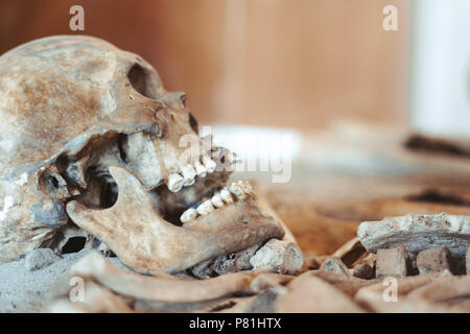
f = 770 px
Prompt: Which is further off, the eye socket located at 142,81 or the long bone located at 171,285?
Response: The eye socket

Prompt: Looking at this photo, what's the depth of the tooth row located at 217,200? Round it.
Response: About 43 cm

Prompt: How far does the brown stained bone located at 163,234 lie from the point of view of this shot? Round it.
Response: About 40 cm

Prompt: Say the depth of point 249,203. Round it.
Response: About 43 cm

Prompt: Work out how far point 9,261 is from the camera's viewpoint. Round it.
Response: About 41 cm

Prompt: How far away from the viewer does point 226,280 sit? Round it.
Response: About 38 cm

Prompt: Estimate how far from the lens point 18,58 is. Round it.
Response: About 43 cm

